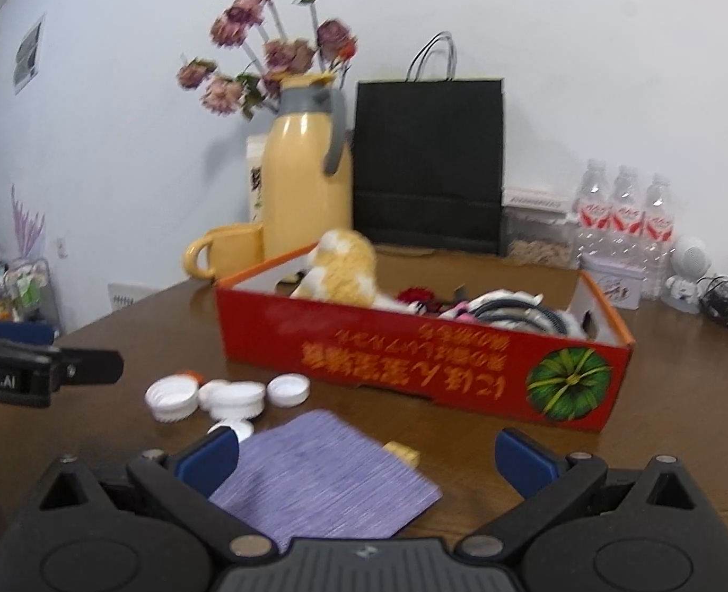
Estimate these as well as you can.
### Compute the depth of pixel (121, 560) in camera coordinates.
0.041 m

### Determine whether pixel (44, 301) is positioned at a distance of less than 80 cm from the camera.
no

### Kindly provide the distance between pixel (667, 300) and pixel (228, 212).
0.971 m

